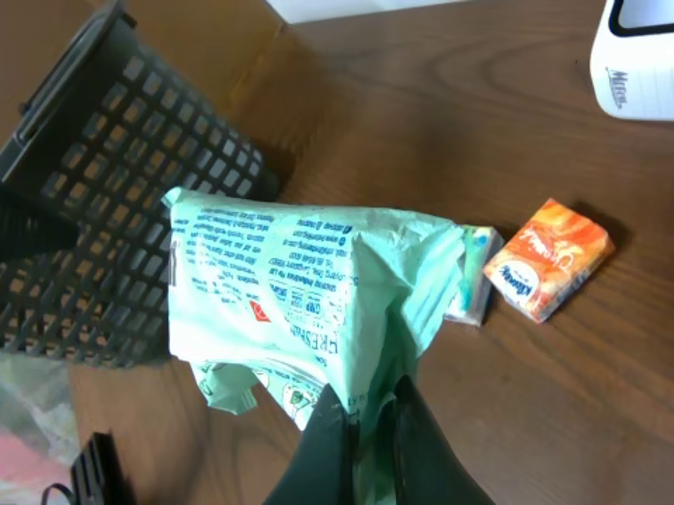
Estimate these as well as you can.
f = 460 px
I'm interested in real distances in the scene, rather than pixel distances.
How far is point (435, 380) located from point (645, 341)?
14.5 cm
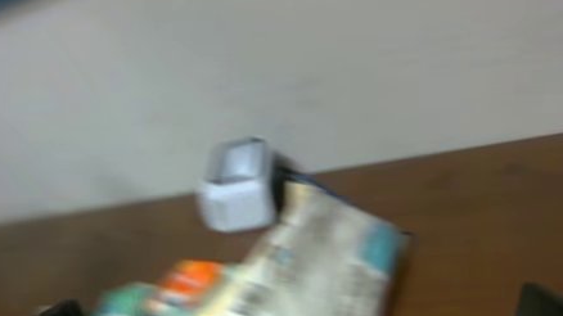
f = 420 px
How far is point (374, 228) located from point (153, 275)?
29.2 cm
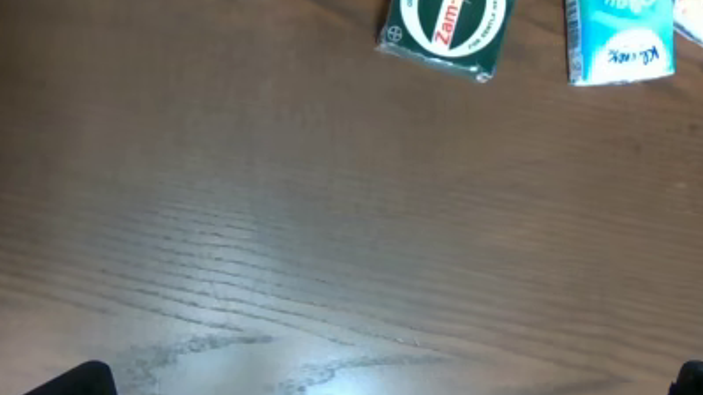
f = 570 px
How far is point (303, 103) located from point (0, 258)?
18.5 cm
